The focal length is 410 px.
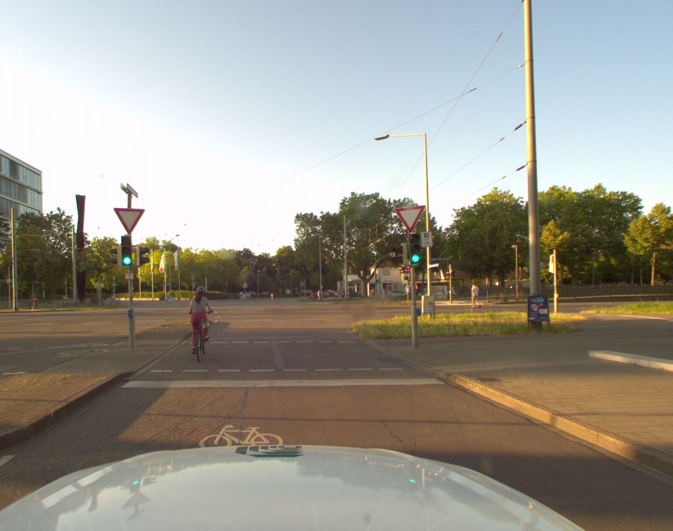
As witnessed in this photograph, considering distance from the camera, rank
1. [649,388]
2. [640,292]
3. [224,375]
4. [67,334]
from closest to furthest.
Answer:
[649,388]
[224,375]
[67,334]
[640,292]

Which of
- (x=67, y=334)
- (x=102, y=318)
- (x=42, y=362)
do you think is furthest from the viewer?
(x=102, y=318)

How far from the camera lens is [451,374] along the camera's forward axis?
25.2ft

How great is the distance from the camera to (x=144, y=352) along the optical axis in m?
10.1

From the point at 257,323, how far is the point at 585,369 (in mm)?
14269

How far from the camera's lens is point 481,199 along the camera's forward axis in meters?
77.1

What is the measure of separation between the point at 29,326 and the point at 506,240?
56.0 m

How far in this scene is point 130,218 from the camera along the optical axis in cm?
1051

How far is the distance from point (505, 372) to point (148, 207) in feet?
30.8

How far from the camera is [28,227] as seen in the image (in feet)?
173

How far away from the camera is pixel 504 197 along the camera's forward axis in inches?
2923

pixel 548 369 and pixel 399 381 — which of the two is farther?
pixel 548 369

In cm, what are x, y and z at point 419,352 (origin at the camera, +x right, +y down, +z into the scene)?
(199, 222, 1083)

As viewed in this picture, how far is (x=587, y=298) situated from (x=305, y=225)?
40.4 m

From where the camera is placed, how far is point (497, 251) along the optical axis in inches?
2363

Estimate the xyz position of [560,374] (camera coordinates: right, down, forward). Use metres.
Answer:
(3.58, 1.81, 7.41)

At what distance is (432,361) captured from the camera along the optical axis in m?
9.46

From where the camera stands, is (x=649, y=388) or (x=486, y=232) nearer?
(x=649, y=388)

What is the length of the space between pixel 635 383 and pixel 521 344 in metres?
5.24

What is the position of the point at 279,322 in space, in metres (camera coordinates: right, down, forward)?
(-2.94, 2.82, 19.91)

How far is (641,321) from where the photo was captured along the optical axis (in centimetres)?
1745

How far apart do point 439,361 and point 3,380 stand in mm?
8929

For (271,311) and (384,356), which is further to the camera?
(271,311)
